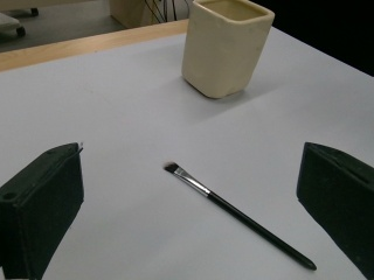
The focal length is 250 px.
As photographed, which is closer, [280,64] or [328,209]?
[328,209]

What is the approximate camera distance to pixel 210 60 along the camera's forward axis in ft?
1.023

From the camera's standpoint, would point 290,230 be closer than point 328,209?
No

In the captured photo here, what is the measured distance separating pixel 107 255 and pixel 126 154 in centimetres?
10.4

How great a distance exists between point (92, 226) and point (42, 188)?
0.507ft

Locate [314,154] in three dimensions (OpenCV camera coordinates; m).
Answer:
(0.043, 0.005, 0.090)

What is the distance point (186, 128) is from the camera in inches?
11.99

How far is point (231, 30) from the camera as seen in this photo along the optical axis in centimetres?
27.8

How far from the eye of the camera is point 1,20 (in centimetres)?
144.3

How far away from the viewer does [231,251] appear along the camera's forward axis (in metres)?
0.211

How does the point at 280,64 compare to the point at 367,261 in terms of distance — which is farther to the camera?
the point at 280,64

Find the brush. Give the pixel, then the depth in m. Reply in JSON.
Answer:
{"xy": [219, 202], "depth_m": 0.237}

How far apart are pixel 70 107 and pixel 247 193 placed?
0.226 meters

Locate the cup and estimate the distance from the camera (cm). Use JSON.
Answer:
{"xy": [225, 43], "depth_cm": 28.9}

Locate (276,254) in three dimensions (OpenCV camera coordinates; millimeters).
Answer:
(73, 95, 216)

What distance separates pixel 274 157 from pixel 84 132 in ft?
0.704

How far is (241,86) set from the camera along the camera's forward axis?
0.361 metres

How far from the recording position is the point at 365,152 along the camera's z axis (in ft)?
1.074

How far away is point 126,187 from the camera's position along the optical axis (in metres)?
0.235
